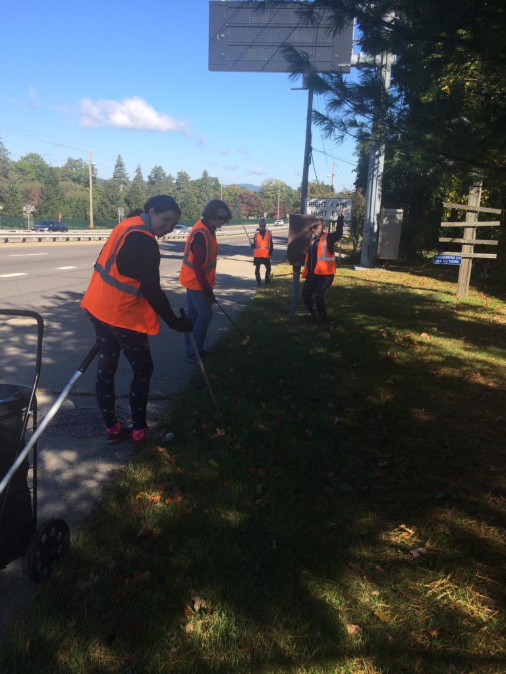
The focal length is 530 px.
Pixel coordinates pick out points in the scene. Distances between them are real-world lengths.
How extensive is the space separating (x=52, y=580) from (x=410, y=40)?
5041 millimetres

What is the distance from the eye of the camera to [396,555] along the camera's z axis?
10.2 feet

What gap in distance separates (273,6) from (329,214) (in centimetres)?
1534

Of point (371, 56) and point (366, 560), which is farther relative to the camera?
point (371, 56)

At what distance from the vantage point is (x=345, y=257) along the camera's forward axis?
2917 centimetres

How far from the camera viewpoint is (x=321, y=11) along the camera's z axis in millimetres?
4875

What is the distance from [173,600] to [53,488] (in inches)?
56.2

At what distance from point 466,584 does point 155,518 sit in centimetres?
182

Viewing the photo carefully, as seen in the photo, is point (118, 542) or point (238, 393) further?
point (238, 393)

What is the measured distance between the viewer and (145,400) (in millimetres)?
4223

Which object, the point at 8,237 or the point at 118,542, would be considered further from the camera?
the point at 8,237

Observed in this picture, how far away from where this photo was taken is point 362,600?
8.87 ft

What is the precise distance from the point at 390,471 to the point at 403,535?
0.89m

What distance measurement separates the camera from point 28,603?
251 cm

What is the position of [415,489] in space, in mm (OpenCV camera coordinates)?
(1194, 1121, 3893)

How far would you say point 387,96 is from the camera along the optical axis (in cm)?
542

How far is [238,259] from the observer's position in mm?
29203

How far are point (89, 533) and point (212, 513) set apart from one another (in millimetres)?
759

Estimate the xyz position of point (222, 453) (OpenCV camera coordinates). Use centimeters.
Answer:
(-24, 93, 421)

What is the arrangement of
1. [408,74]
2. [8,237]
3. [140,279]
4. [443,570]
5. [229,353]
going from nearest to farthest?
1. [443,570]
2. [140,279]
3. [408,74]
4. [229,353]
5. [8,237]

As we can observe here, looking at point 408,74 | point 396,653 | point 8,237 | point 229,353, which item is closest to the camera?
point 396,653

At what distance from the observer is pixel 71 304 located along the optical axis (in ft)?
35.8

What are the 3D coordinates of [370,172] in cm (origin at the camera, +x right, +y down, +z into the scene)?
(443, -621, 1992)
